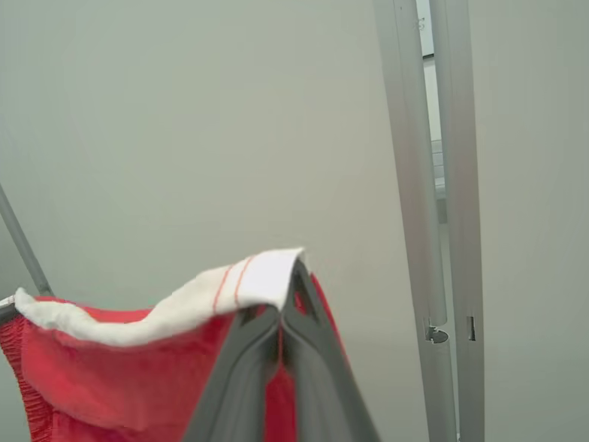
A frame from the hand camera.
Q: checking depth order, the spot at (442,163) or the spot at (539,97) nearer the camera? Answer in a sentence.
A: The nearer to the camera, of the spot at (442,163) and the spot at (539,97), is the spot at (539,97).
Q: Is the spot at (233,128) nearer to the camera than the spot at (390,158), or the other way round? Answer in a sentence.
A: When the spot at (390,158) and the spot at (233,128) are compared by distance to the camera, the closer is the spot at (390,158).
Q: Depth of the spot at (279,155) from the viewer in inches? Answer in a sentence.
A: The spot at (279,155) is at a depth of 19 inches.
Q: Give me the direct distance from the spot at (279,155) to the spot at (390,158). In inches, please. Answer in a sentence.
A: The segment joining the spot at (279,155) and the spot at (390,158) has a length of 6 inches.
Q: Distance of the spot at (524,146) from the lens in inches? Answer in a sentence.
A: The spot at (524,146) has a depth from the camera of 15 inches.
